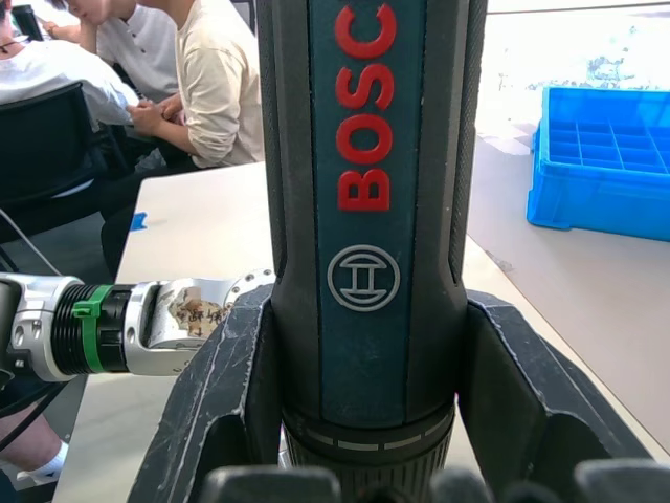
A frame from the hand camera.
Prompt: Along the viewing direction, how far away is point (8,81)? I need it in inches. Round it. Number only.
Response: 38

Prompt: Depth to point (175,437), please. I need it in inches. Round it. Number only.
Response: 2

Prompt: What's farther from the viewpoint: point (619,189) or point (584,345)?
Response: point (619,189)

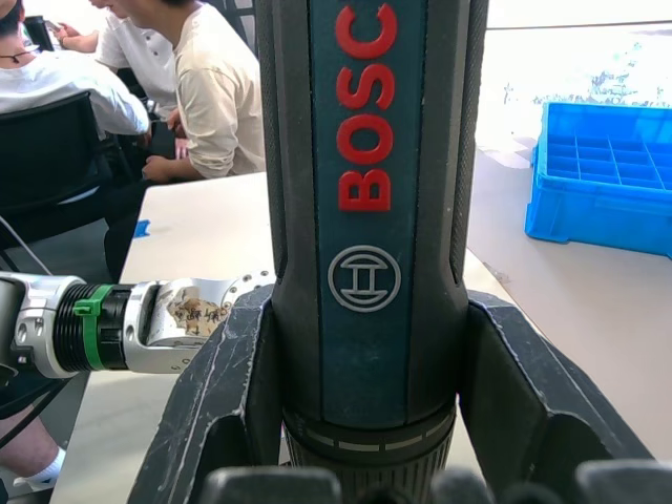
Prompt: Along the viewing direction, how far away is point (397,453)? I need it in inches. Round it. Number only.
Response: 3

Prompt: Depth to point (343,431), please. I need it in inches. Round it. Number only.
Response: 3

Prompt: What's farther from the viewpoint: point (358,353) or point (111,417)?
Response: point (111,417)

